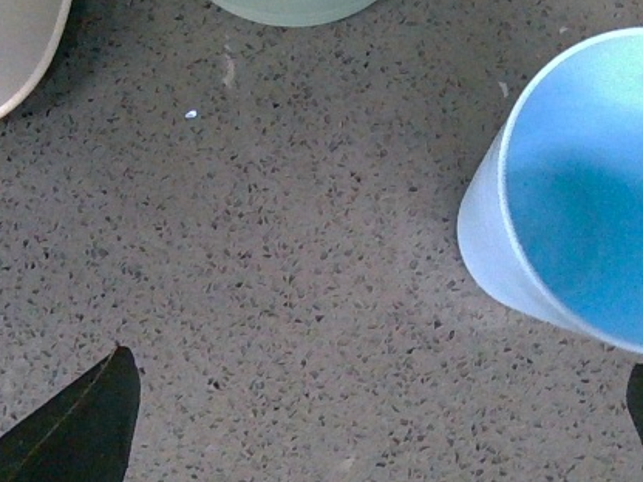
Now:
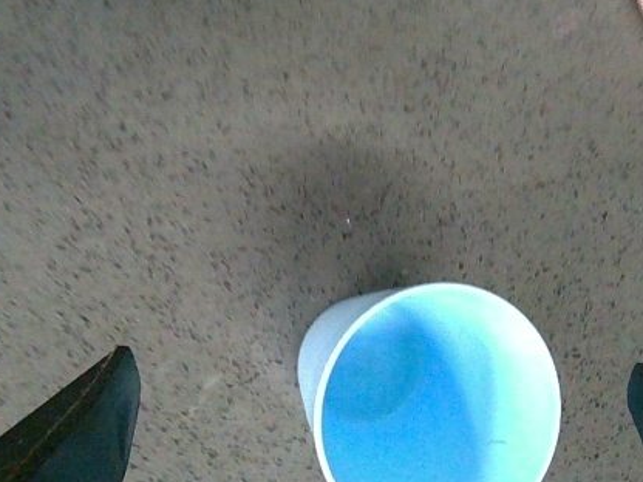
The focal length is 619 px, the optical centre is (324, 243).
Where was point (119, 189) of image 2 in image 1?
[439, 394]
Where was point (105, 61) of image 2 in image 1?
[415, 250]
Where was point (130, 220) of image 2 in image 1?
[453, 429]
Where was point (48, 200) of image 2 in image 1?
[365, 411]
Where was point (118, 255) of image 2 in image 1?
[442, 471]
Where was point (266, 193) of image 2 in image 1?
[600, 389]
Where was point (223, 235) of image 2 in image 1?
[556, 442]
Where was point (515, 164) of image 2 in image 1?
out of view
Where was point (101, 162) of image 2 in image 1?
[418, 365]
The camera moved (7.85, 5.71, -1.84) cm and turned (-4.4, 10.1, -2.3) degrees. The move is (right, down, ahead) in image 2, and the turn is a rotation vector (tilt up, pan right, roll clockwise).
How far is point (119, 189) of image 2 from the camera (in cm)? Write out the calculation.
Same point in image 1: (439, 394)
Lens distortion: small
Without the rotation = (439, 394) rotated by (4.4, -10.1, 2.3) degrees = (323, 345)
Disparity in x = 323 - 119 = 204 px
Pixels from centre = 323 - 324 = -1 px
Depth = (focal length × move right - pixels from centre × move ahead) / disparity = (619 × 7.85 - (-1) × (-1.84)) / 204 = (4859.15 - 1.84) / 204 = 4857.31 / 204 = 23.8 cm
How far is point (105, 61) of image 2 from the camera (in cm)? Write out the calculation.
Same point in image 1: (415, 250)
Lens distortion: small
Without the rotation = (415, 250) rotated by (4.4, -10.1, 2.3) degrees = (306, 204)
Disparity in x = 306 - 105 = 201 px
Pixels from centre = 306 - 324 = -18 px
Depth = (focal length × move right - pixels from centre × move ahead) / disparity = (619 × 7.85 - (-18) × (-1.84)) / 201 = (4859.15 - 33.12) / 201 = 4826.03 / 201 = 24.0 cm
